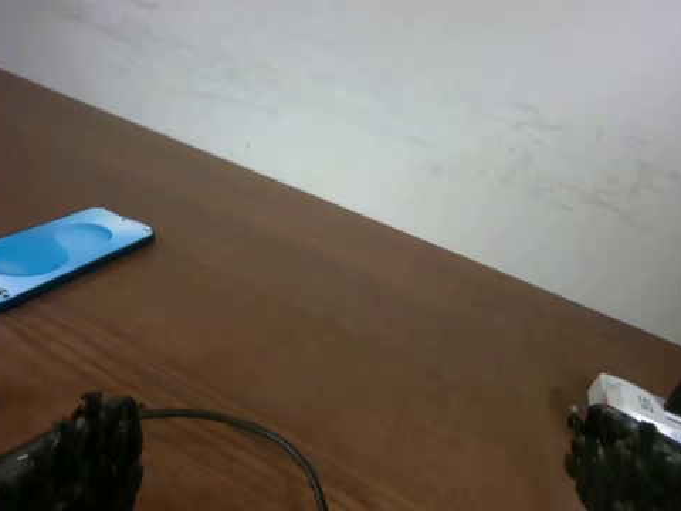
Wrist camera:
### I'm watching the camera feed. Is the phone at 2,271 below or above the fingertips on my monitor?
above

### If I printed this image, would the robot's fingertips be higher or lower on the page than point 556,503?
higher

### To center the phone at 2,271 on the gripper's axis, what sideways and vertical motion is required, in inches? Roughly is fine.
11 inches left, 3 inches down

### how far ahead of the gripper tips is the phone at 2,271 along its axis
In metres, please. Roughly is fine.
0.23 metres

